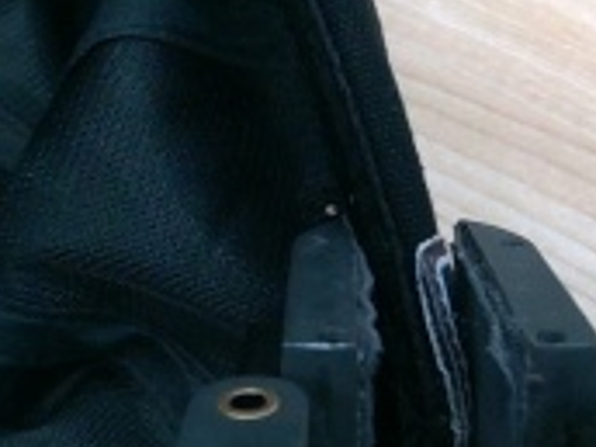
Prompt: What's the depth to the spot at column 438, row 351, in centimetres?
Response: 9

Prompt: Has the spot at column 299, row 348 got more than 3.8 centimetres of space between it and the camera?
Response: yes

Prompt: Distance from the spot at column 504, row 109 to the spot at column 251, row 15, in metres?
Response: 0.08

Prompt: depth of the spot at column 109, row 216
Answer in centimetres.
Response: 11

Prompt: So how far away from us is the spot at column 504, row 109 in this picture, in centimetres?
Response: 19

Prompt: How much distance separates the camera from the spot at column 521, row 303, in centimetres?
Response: 8

